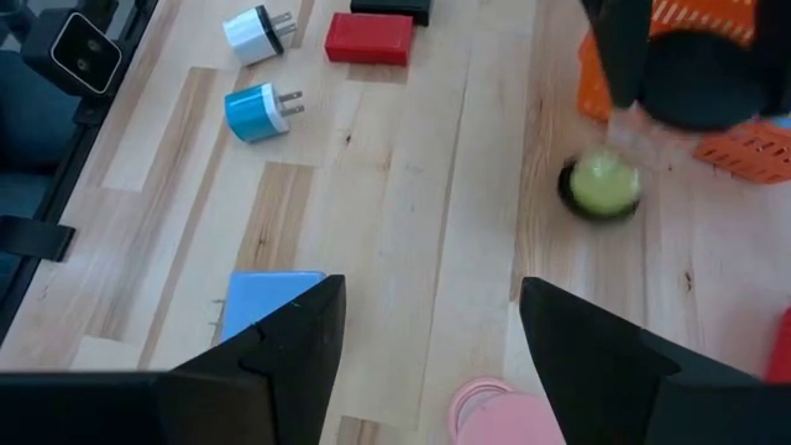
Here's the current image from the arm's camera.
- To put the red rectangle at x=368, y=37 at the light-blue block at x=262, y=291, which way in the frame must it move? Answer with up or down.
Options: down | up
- down
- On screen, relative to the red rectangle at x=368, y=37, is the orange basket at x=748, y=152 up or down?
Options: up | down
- down
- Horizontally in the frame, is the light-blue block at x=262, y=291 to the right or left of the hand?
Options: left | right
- left
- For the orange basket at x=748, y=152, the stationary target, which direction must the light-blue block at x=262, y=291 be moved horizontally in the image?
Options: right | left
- right
